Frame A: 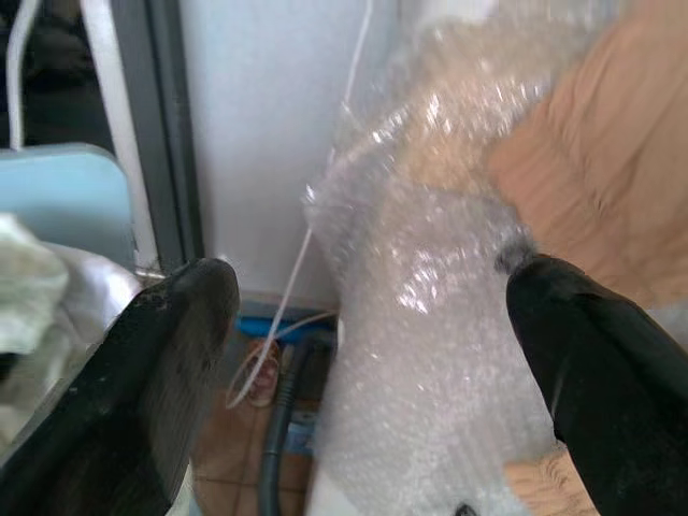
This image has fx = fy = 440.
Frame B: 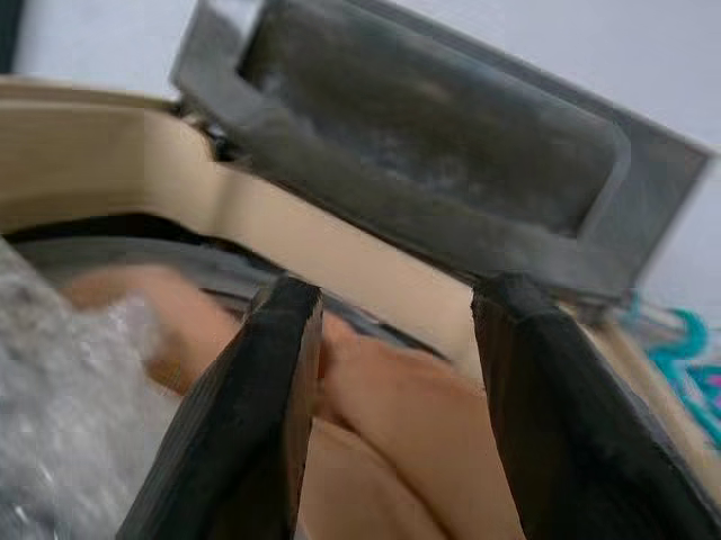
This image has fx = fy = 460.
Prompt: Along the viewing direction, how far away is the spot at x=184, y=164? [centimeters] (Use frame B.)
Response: 41.6 cm

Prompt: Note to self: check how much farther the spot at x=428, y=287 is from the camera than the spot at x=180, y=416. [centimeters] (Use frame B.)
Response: 35.9 cm

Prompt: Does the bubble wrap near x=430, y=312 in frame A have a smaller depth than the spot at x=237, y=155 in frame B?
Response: yes

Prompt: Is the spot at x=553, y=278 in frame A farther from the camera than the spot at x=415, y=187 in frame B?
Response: no

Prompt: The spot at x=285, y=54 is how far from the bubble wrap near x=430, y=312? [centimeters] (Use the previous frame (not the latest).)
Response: 60.1 cm

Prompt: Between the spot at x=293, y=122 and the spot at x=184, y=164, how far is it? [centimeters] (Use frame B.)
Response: 10.9 cm

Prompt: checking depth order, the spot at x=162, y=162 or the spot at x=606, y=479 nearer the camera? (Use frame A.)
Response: the spot at x=606, y=479

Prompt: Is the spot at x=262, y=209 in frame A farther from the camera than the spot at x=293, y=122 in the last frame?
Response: yes

